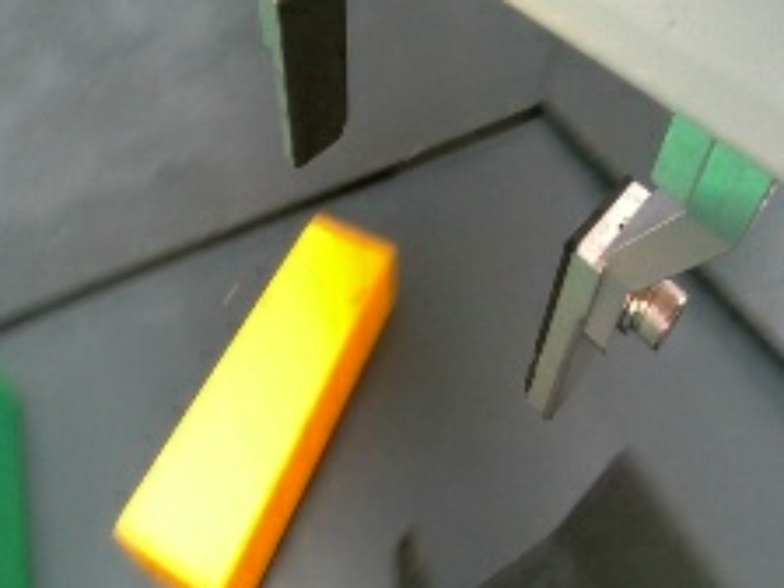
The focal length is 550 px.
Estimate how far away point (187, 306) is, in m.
0.31
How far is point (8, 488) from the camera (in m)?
0.24
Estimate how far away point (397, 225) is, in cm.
34.0
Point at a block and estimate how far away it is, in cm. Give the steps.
Pixel: (218, 498)
Opposite edges: (206, 383), (322, 441)
Size in pixels = √((322 - 206)² + (441 - 383)²) = 130 px
Real size ≈ 5.4 cm
Depth = focal length × real size / size in pixels = 550 × 5.4 / 130 = 22.8 cm
